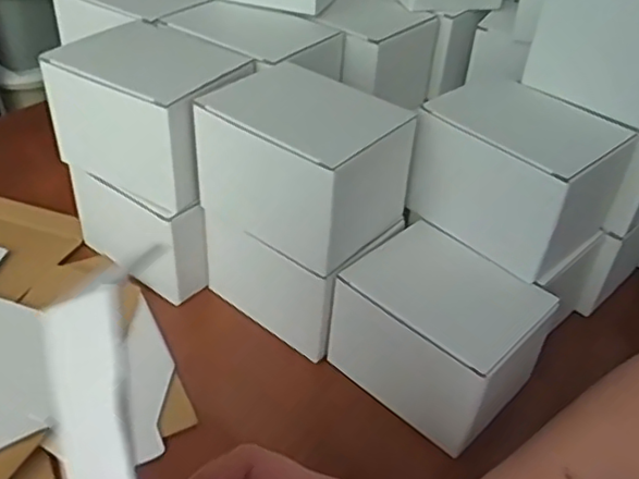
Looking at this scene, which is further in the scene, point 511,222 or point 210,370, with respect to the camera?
point 210,370

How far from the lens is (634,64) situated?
0.432 m

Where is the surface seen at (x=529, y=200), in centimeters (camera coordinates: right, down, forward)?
(13.0, -2.4, 39.9)

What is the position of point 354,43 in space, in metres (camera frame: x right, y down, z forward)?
(0.028, -0.157, 0.525)

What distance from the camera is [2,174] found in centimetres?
61.8

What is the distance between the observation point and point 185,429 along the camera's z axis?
1.367ft

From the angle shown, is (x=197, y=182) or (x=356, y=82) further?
(x=356, y=82)

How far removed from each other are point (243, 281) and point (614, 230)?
27.3 cm

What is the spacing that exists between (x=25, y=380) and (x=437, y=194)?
291 millimetres

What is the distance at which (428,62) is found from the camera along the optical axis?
592mm

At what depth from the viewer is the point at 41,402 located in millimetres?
406

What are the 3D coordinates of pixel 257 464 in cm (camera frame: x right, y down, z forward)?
(-2.8, 10.3, 30.3)

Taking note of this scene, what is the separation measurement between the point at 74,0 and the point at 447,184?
345mm

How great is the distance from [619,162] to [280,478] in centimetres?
30.6

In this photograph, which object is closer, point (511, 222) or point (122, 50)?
point (511, 222)

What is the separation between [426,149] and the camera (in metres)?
0.444

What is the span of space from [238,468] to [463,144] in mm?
241

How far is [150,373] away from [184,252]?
0.292ft

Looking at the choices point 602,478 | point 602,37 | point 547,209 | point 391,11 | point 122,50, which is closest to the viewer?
point 602,478

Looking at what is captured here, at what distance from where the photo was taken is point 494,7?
0.587 metres

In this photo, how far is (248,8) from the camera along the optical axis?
1.802ft

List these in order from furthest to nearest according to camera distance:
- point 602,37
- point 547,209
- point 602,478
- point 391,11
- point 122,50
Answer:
1. point 391,11
2. point 122,50
3. point 602,37
4. point 547,209
5. point 602,478

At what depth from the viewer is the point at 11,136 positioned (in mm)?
671
